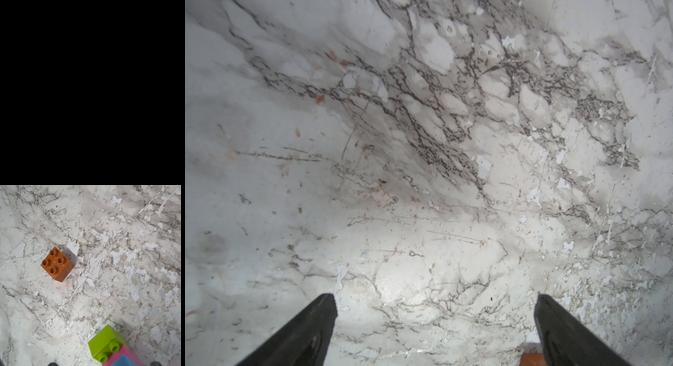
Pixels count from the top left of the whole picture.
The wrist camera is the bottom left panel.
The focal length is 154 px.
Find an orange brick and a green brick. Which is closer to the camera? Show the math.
Orange brick: at (58, 264), depth ≈ 20.6 cm
Green brick: at (106, 338), depth ≈ 16.2 cm
Comparison: 16.2 < 20.6
Answer: green brick
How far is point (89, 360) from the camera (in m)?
0.195
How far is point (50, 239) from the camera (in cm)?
23.9
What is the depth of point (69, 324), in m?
0.209
